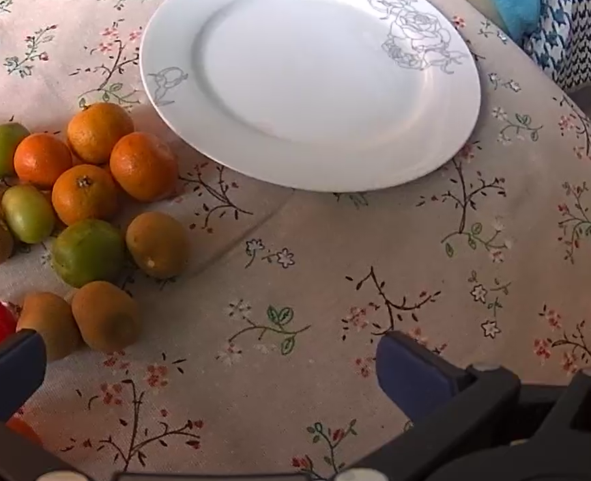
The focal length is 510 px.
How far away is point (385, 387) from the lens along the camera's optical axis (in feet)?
0.434

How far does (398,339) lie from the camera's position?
0.128m

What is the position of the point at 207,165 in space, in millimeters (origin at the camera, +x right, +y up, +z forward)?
(-45, 38, 256)

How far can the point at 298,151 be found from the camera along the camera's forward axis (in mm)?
256

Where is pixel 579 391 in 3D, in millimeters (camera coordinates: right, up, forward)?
(52, -27, 79)

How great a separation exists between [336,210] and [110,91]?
14.7 cm

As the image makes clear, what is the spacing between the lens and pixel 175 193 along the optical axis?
0.244 metres

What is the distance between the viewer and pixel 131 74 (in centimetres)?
28.0

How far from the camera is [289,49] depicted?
299 mm

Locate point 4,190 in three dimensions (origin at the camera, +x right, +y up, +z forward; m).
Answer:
(-0.147, 0.024, 0.227)

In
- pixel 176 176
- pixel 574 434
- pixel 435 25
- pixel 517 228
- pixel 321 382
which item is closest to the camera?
pixel 574 434

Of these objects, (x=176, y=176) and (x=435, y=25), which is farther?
(x=435, y=25)

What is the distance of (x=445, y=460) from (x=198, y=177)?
0.674ft

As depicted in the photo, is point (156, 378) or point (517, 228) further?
point (517, 228)

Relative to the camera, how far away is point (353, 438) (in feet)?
0.655

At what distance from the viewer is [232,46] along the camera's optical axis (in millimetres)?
294

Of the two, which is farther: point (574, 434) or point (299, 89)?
point (299, 89)

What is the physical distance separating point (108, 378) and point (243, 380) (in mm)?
56

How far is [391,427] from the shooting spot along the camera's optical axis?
0.669ft

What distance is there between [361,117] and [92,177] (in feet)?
0.486

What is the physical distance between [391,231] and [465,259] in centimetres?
4.1

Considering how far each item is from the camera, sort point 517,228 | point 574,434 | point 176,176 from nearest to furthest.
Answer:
point 574,434 < point 176,176 < point 517,228
